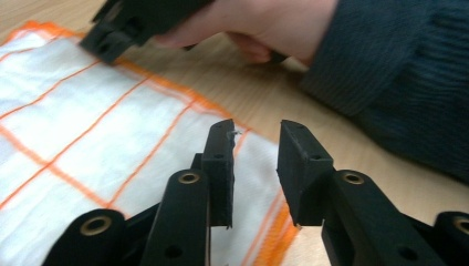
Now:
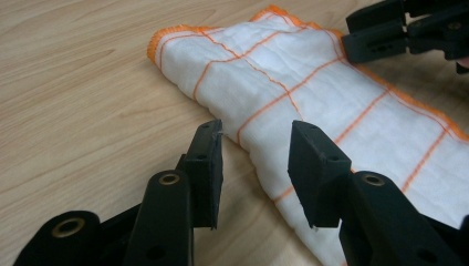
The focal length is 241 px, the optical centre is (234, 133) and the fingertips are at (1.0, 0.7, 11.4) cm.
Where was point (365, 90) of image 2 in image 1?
[114, 88]
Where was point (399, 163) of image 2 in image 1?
[128, 156]
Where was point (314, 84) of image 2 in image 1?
[50, 99]
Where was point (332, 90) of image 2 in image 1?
[69, 99]
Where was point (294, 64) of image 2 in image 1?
[32, 83]
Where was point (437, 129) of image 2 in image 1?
[179, 107]
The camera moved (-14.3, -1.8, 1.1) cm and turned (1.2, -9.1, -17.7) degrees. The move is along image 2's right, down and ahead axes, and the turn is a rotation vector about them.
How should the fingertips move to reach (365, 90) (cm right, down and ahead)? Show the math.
In image 1: (114, 88)
Lens distortion: small
Without the rotation = (114, 88) rotated by (-1.2, 9.1, 17.7) degrees = (175, 69)
Disparity in x = 175 − 365 = -190 px
Pixels from centre = 175 − 234 = -59 px
Depth = (focal length × move right − pixels from centre × move ahead) ÷ disparity = (241 × (-14.3) − (-59) × 1.1) ÷ (-190) = (-3446.3 − (-64.9)) ÷ (-190) = -3381.4 ÷ (-190) = 17.8 cm
Right of the camera = (x − centre x) × depth ÷ focal length = (365 − 234) × 17.8 ÷ 241 = 9.7 cm
Down from the camera = (y − centre y) × depth ÷ focal length = (90 − 133) × 17.8 ÷ 241 = -3.2 cm
From the fingertips = (right, down, depth) − fingertips = (9.7, -3.2, 17.8) − (1.0, 0.7, 11.4) = (8.7, -3.9, 6.4) cm
Between the fingers? no
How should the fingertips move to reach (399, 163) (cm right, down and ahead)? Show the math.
In image 1: (128, 156)
Lens distortion: small
Without the rotation = (128, 156) rotated by (-1.2, 9.1, 17.7) degrees = (168, 134)
Disparity in x = 168 − 399 = -231 px
Pixels from centre = 168 − 234 = -66 px
Depth = (focal length × move right − pixels from centre × move ahead) ÷ disparity = (241 × (-14.3) − (-66) × 1.1) ÷ (-231) = (-3446.3 − (-72.6)) ÷ (-231) = -3373.7 ÷ (-231) = 14.6 cm
Right of the camera = (x − centre x) × depth ÷ focal length = (399 − 234) × 14.6 ÷ 241 = 10.0 cm
Down from the camera = (y − centre y) × depth ÷ focal length = (163 − 133) × 14.6 ÷ 241 = 1.8 cm
From the fingertips = (right, down, depth) − fingertips = (10.0, 1.8, 14.6) − (1.0, 0.7, 11.4) = (9.0, 1.1, 3.2) cm
Between the fingers? no
